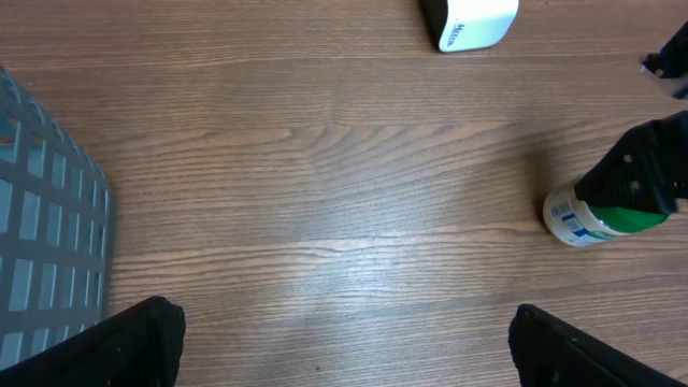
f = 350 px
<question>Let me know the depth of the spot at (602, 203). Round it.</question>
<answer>about 12 inches</answer>
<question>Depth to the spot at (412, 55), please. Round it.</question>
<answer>about 17 inches</answer>
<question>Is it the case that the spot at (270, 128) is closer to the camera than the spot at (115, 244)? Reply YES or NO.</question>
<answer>NO</answer>
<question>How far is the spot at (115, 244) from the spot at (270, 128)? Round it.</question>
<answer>about 7 inches</answer>
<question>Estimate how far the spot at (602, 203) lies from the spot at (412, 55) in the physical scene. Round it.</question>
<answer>about 10 inches</answer>
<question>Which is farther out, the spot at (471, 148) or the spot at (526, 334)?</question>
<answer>the spot at (471, 148)</answer>
